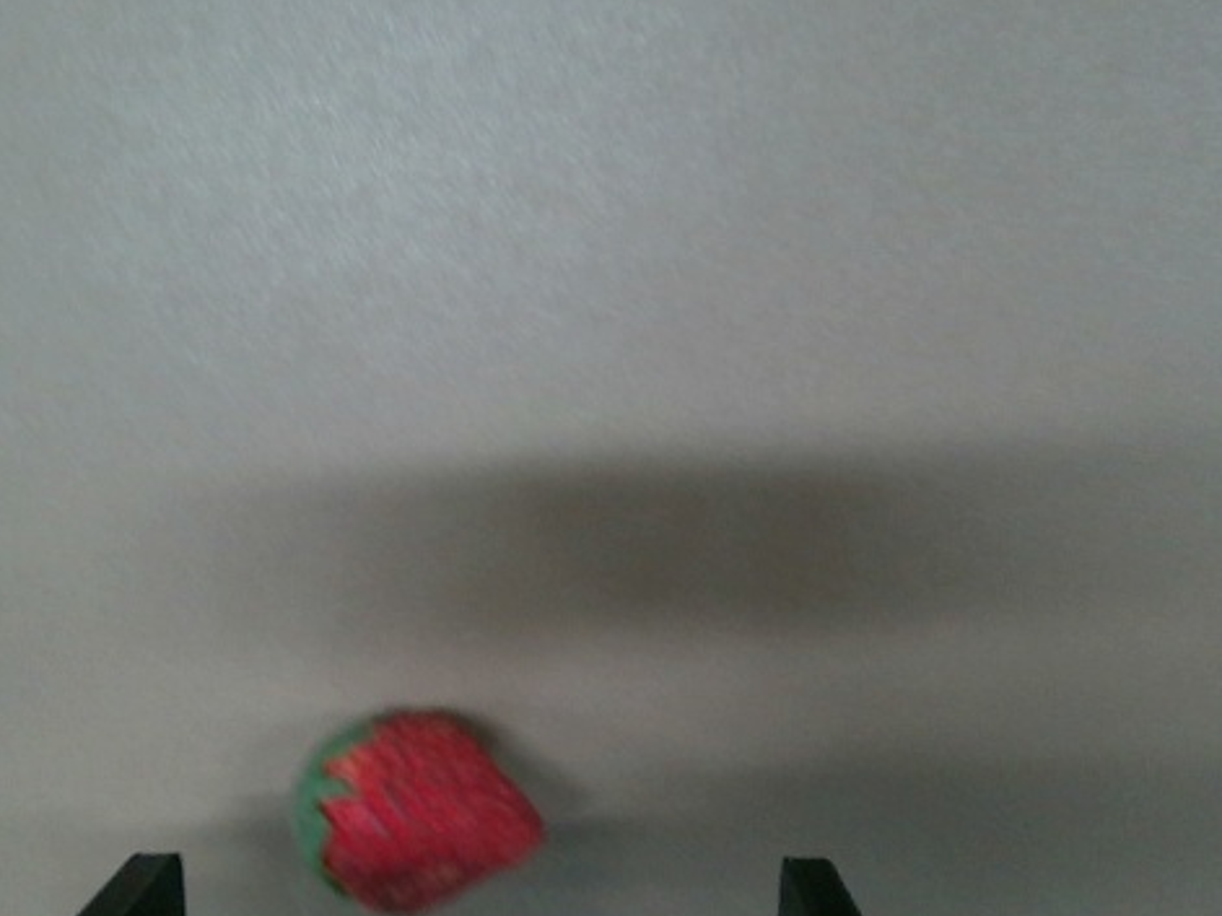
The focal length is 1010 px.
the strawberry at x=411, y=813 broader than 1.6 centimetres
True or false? True.
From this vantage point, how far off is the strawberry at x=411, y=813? 158 millimetres.
